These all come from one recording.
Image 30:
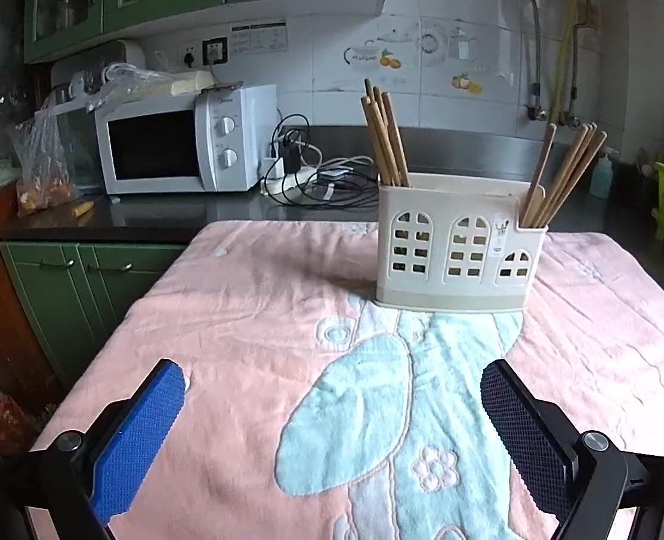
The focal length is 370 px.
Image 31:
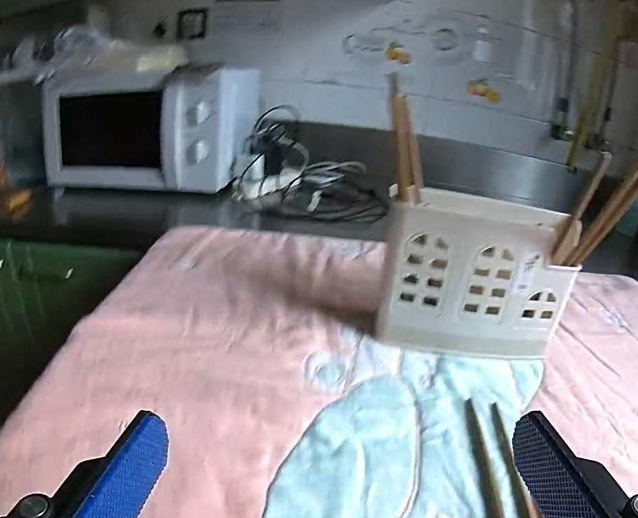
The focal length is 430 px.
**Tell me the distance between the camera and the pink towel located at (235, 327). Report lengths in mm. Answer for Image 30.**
The estimated depth of the pink towel located at (235, 327) from the camera is 389 mm.

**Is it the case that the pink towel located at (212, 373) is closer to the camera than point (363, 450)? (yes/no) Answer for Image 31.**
No

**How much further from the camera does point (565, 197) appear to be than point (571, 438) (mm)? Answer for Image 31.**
The camera's distance to point (565, 197) is greater than its distance to point (571, 438) by 808 mm.

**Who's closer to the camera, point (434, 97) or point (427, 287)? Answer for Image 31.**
From the camera's viewpoint, the closer of point (434, 97) and point (427, 287) is point (427, 287).

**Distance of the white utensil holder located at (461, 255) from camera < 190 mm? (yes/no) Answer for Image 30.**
No

